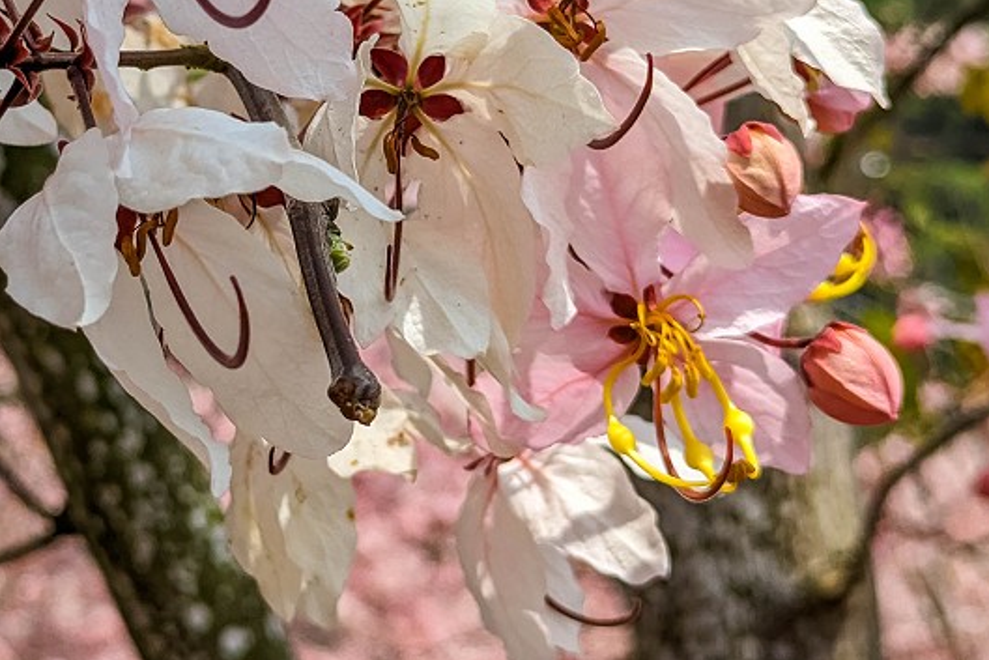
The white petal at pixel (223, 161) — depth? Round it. ~0.26 m.
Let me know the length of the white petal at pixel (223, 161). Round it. ~0.04 m.
